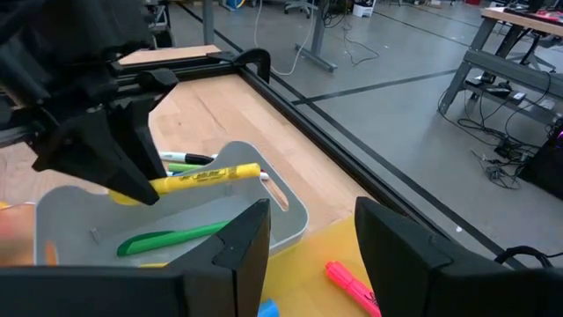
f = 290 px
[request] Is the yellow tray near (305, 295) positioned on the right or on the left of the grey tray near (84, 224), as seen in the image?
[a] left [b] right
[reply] [b]
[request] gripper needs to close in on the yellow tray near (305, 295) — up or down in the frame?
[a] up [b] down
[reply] [b]
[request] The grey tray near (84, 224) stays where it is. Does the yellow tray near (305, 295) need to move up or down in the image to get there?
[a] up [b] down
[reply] [a]
